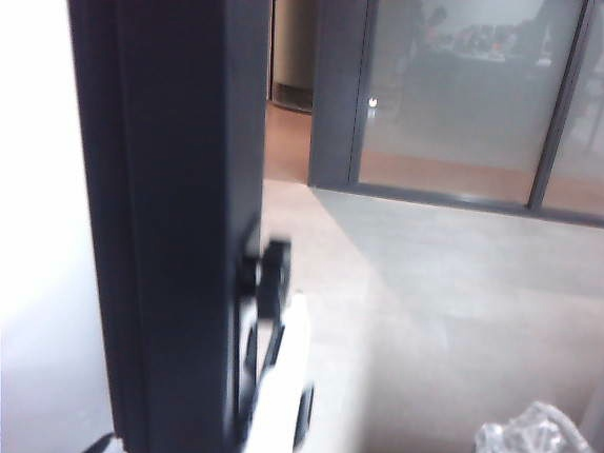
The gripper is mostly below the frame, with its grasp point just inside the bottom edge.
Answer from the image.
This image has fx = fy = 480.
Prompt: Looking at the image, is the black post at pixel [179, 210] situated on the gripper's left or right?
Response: Left.

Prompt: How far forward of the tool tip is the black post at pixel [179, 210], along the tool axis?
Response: 0.03m.

